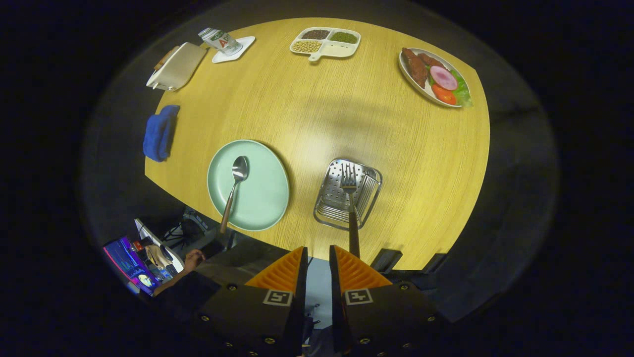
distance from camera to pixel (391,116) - 10.9 in
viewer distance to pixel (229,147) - 11.8 in
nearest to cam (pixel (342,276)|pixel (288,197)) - pixel (342,276)
